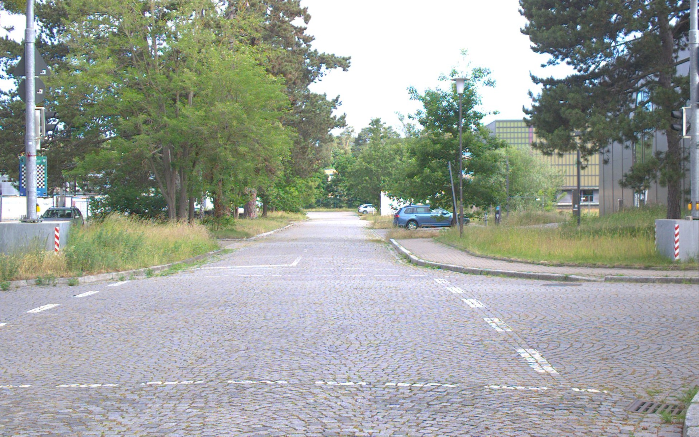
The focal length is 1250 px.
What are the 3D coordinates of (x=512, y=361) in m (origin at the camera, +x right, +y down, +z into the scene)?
(1.56, 1.39, 11.81)

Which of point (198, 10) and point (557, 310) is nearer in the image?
point (557, 310)

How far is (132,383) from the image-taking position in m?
10.5

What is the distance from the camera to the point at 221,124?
175 feet

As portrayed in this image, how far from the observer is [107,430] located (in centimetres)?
833

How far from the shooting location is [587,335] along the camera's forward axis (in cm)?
1400

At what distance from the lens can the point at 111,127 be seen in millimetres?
62603

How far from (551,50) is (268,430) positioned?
36841 mm

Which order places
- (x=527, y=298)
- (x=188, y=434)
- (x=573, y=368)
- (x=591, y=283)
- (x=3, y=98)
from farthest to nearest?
(x=3, y=98), (x=591, y=283), (x=527, y=298), (x=573, y=368), (x=188, y=434)

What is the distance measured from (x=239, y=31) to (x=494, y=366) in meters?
49.1

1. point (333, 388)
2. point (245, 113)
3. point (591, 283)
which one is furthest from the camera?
point (245, 113)

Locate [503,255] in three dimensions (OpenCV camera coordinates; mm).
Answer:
(3959, 1035, 31540)

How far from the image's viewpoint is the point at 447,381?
10.6m

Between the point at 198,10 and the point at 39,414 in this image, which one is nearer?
the point at 39,414

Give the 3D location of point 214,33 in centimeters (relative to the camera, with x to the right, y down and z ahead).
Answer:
(-621, -841, 5859)

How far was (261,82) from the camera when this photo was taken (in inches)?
2125

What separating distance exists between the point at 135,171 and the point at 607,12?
26566 mm

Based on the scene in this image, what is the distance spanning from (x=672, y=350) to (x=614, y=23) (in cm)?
2839

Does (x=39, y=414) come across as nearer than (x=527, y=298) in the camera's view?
Yes

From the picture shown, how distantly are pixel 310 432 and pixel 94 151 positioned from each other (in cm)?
5538

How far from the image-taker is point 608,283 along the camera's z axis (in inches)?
905

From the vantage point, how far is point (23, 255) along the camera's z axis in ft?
82.4

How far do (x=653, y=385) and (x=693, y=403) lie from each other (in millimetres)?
889
